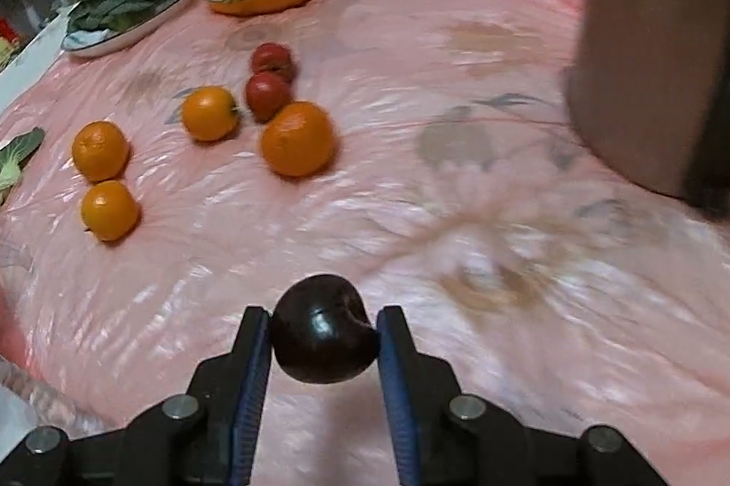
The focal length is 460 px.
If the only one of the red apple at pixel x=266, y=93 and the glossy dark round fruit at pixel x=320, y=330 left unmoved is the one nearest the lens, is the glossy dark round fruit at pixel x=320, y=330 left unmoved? yes
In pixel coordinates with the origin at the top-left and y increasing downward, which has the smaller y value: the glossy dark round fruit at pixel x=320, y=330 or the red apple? the red apple
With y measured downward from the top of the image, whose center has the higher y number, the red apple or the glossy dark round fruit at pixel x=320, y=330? the glossy dark round fruit
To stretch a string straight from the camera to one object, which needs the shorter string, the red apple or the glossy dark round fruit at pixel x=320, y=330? the glossy dark round fruit
